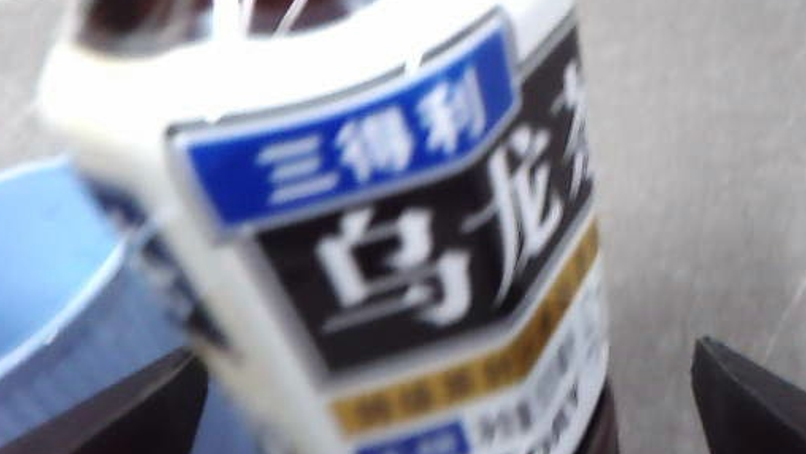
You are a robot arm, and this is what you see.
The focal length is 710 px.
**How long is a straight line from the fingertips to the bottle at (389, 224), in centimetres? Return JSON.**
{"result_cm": 5.9}

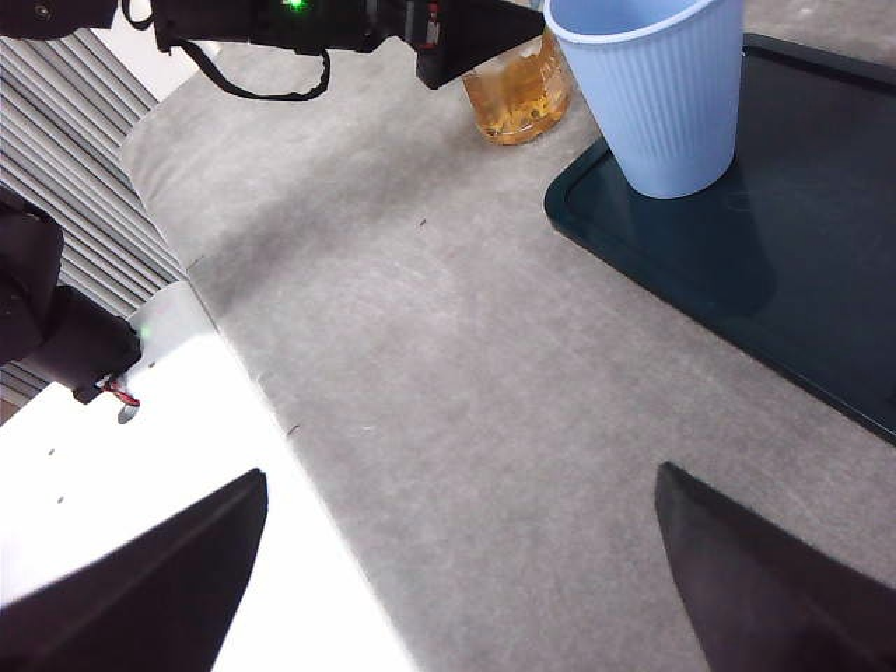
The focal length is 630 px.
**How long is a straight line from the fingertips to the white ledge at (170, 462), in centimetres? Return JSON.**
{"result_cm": 33.0}

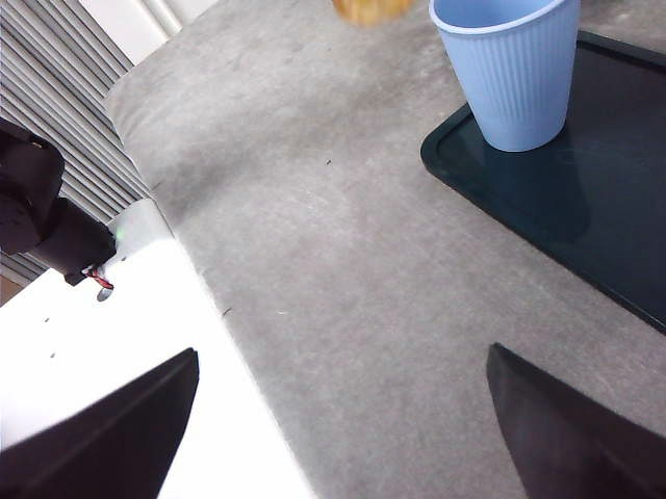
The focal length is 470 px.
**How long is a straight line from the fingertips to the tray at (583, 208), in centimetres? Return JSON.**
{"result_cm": 22.4}

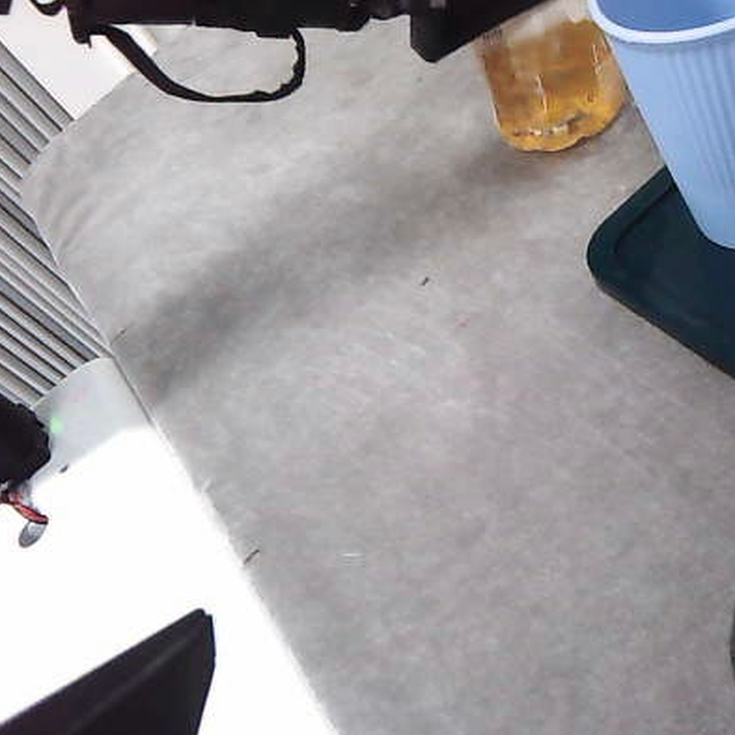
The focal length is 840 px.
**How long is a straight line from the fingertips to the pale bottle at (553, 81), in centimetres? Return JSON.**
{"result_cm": 31.6}

